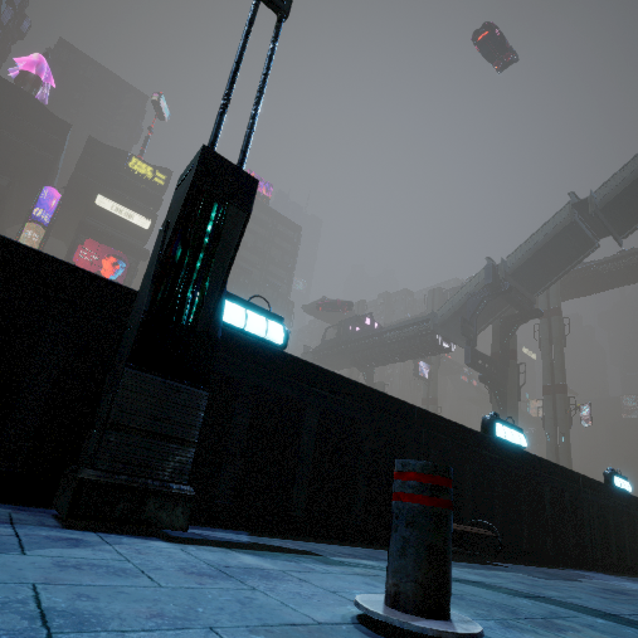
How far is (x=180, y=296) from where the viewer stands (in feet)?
11.0

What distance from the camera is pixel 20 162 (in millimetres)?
50209

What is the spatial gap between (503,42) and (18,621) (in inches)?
1693

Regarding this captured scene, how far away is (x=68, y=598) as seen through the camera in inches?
42.4

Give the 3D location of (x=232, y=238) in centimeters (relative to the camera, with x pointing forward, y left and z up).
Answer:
(370, 80, 72)

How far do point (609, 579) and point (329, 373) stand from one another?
6.08m

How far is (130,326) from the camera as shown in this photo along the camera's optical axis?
299 centimetres

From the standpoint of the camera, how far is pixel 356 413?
5129 mm

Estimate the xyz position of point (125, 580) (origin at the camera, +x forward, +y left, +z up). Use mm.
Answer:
(1362, 713, -962)

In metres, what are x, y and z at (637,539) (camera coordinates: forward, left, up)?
(10.39, -8.06, -5.64)

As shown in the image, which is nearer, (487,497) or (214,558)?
(214,558)

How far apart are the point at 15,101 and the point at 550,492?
6935 centimetres

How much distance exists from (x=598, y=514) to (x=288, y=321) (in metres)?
65.0

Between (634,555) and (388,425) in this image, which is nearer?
(388,425)

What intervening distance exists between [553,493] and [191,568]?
27.8ft

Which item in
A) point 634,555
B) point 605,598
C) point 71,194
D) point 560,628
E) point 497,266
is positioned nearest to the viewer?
point 560,628

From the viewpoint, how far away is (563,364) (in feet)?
145

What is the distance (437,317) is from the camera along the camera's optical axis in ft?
126

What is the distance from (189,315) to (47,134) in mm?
67264

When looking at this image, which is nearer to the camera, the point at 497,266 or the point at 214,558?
the point at 214,558

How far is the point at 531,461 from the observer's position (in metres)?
8.10

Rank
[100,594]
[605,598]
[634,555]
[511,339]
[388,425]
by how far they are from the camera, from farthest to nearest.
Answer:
1. [511,339]
2. [634,555]
3. [388,425]
4. [605,598]
5. [100,594]

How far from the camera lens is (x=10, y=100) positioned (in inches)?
2024
